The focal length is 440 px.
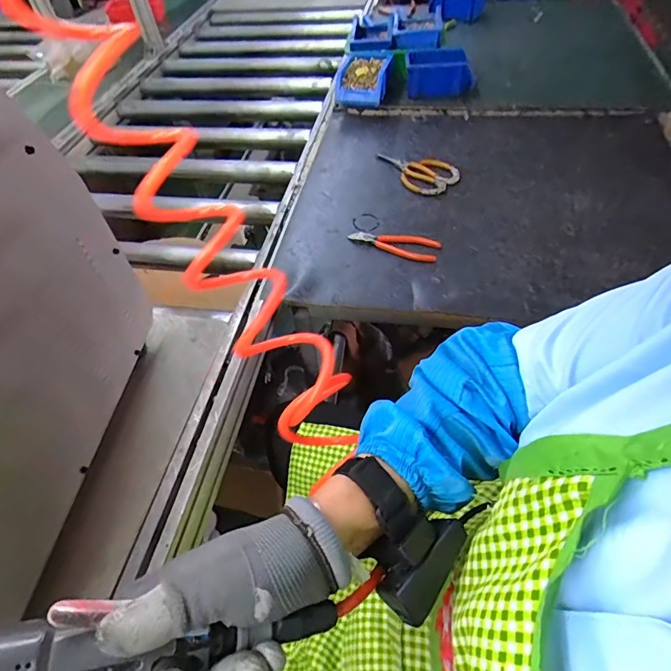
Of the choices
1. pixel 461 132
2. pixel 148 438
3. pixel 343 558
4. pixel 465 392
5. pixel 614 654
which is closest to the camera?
pixel 614 654

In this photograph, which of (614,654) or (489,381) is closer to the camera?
(614,654)

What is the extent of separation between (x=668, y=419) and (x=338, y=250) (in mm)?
572

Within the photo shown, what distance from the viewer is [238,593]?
23.1cm

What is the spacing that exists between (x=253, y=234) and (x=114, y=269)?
2.214ft

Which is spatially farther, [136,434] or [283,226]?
[283,226]

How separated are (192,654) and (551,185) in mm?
889

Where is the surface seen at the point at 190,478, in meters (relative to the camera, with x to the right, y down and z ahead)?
(-0.173, 0.170, 0.521)

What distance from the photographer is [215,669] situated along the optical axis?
0.24 m

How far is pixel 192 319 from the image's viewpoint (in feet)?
2.25

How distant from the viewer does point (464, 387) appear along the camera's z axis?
1.123ft

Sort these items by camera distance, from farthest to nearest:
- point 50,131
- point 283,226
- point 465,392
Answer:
point 50,131, point 283,226, point 465,392

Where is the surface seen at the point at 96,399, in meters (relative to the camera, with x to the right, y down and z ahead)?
(-0.287, 0.077, 0.523)

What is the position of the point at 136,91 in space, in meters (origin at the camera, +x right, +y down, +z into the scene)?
(-0.586, -0.716, 1.288)

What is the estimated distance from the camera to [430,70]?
1.00m

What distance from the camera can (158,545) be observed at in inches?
18.67

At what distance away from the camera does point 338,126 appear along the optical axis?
103.1 centimetres

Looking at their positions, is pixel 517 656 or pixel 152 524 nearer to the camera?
pixel 517 656

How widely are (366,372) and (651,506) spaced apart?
1.07 m

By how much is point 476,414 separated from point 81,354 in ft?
1.43

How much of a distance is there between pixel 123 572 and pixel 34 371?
0.741ft

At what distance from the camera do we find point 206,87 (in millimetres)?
1398

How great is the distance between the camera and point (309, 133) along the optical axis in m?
1.04
